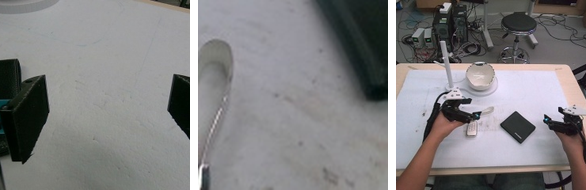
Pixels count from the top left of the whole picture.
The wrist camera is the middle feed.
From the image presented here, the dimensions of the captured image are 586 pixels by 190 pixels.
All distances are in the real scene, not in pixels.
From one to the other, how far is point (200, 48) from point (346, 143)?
9.7cm

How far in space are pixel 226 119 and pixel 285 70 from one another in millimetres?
49

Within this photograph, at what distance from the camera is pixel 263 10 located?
263mm

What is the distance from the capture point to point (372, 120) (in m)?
0.227

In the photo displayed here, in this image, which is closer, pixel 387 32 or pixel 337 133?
pixel 337 133

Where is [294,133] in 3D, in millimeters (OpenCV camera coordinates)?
(0, 19, 209)

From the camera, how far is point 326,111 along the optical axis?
222mm

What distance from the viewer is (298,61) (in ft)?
0.790

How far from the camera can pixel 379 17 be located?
25.7cm

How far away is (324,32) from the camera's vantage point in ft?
0.860

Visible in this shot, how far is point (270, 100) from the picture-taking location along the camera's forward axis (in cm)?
21.8

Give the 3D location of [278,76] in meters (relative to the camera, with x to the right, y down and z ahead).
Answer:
(-0.009, -0.011, 0.229)

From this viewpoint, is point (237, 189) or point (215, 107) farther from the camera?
point (215, 107)

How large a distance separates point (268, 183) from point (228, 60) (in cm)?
7.1

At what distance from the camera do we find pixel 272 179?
0.191 metres

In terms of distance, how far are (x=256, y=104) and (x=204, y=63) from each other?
38 millimetres

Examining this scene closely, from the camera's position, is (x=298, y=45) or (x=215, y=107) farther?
(x=298, y=45)
